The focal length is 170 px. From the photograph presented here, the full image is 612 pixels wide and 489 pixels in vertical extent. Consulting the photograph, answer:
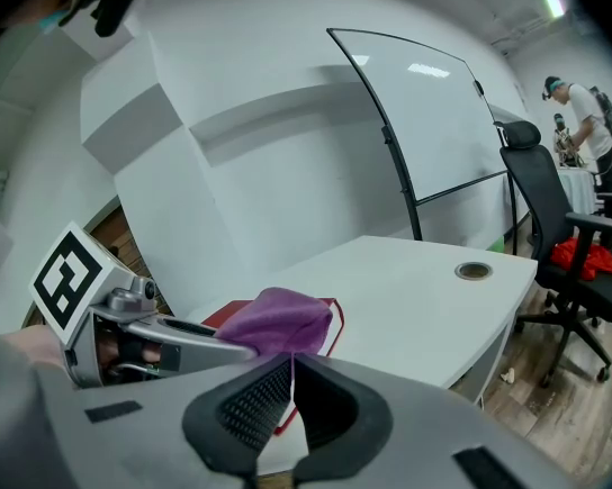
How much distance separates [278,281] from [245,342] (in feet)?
1.393

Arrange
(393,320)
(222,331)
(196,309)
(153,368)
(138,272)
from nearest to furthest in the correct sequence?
(153,368), (222,331), (393,320), (196,309), (138,272)

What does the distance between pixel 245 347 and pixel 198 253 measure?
59.3 centimetres

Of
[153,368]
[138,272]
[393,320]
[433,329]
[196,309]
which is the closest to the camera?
[153,368]

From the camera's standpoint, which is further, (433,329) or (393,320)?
(393,320)

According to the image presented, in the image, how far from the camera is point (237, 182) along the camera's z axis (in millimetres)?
750

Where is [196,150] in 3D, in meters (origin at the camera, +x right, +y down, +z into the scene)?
(-0.431, -0.394, 0.573)

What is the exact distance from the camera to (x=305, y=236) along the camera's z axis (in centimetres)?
84.3

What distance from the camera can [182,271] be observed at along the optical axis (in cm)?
57.3

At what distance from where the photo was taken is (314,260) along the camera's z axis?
63.5cm

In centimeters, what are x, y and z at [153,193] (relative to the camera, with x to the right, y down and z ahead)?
(-59.1, -21.8, 52.0)

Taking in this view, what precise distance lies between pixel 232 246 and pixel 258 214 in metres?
0.238

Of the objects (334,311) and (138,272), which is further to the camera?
(138,272)

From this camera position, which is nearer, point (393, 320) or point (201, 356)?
point (201, 356)

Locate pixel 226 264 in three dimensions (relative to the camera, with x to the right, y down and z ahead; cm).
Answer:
(-30.6, 7.4, 61.0)

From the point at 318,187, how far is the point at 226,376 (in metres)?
0.851

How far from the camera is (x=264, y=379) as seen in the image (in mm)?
69

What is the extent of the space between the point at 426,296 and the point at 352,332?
129 millimetres

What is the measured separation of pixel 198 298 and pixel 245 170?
0.613 m

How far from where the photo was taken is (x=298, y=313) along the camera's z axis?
0.139 metres

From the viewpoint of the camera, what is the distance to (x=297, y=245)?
839mm

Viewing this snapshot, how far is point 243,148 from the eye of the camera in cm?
73.8

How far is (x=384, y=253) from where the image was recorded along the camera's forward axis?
45.2 centimetres
